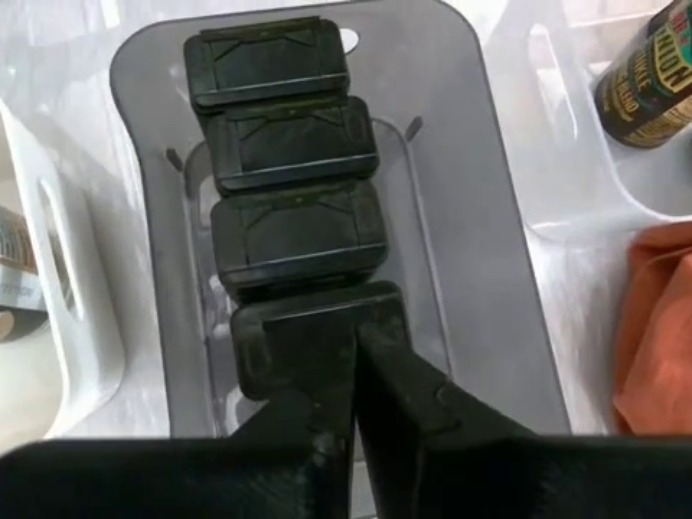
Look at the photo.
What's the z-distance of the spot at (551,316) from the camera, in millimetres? 255 millimetres.
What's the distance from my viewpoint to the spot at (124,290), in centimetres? 22.7 centimetres.
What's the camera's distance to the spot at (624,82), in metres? 0.247 metres.
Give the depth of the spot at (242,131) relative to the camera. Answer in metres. 0.159 metres.
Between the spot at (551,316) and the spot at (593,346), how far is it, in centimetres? 2.7 centimetres.
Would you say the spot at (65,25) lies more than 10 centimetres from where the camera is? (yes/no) Yes.
